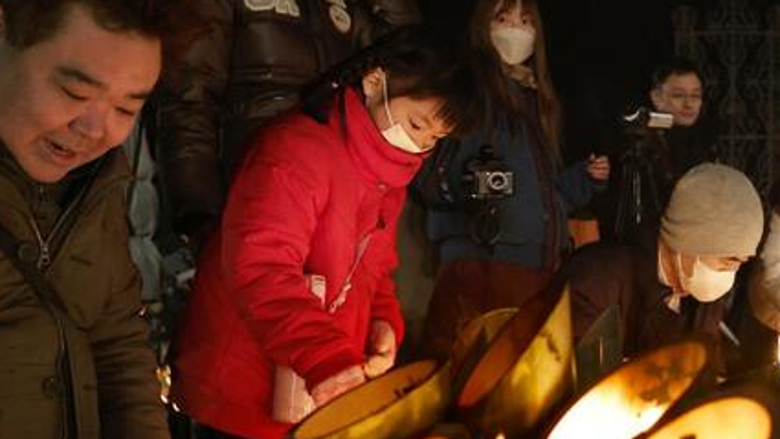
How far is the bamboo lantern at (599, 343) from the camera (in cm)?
189.1
